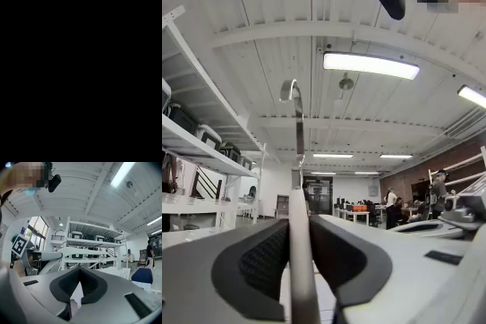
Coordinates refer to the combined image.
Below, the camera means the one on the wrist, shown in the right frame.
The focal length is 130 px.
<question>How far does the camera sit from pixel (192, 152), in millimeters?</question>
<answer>750 millimeters</answer>
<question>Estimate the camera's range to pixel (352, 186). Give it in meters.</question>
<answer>4.800 meters</answer>
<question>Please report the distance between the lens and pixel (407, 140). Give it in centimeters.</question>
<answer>358.3 centimeters</answer>
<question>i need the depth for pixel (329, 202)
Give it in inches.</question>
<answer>179.4 inches</answer>
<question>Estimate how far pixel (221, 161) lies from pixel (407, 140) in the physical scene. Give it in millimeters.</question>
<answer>4176 millimeters</answer>
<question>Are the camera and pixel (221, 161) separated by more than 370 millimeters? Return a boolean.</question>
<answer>true</answer>
